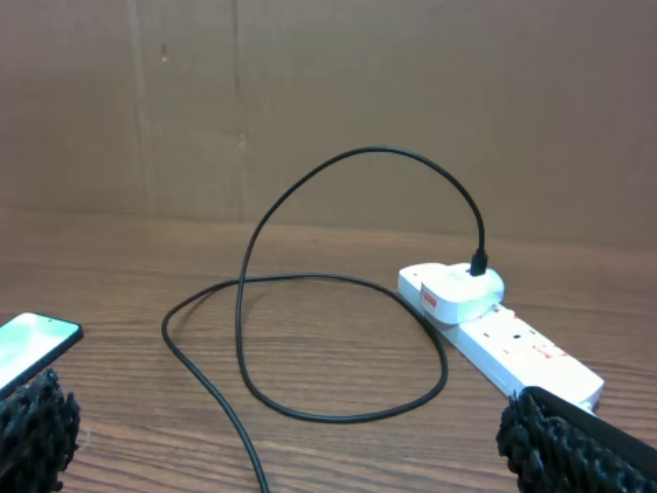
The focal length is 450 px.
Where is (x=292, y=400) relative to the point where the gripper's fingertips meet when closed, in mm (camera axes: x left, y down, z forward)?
(22, 84, 245)

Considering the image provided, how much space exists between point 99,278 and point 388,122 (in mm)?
399

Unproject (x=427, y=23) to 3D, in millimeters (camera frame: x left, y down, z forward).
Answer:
(-116, -262, 528)

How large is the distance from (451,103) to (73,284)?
0.496m

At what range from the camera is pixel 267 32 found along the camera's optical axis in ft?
1.783

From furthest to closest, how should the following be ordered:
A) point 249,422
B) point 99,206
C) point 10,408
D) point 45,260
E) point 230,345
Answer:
1. point 99,206
2. point 45,260
3. point 230,345
4. point 249,422
5. point 10,408

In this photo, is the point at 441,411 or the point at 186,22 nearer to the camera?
the point at 441,411

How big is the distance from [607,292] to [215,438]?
441 millimetres

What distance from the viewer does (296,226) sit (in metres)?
0.635

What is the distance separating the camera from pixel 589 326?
1.458 ft

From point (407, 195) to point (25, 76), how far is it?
0.556 metres

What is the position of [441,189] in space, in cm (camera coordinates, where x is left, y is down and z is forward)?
(-15.1, -7.7, 61.1)

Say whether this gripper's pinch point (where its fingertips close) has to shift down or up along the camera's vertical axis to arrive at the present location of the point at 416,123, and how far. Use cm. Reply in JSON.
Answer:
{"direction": "up", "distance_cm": 19.1}

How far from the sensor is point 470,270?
0.406 meters

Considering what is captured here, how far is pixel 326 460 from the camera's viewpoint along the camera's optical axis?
0.293 m

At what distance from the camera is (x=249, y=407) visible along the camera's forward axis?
331mm

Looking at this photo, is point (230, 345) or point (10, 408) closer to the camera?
point (10, 408)

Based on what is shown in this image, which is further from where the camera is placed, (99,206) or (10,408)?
(99,206)

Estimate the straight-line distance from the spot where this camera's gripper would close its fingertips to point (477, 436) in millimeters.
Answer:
269

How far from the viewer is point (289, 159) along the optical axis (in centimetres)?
60.8

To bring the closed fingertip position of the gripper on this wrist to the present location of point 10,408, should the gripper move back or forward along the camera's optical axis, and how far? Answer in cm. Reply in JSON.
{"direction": "back", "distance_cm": 2.2}

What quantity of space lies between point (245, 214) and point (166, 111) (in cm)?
17.8

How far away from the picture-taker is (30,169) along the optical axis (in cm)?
64.3

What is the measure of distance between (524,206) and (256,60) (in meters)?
0.400

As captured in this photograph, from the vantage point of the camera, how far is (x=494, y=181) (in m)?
0.598

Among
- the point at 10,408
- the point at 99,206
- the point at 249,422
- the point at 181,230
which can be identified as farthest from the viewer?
the point at 99,206

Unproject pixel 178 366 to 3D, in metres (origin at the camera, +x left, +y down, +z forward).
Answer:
(0.126, 0.101, 0.367)
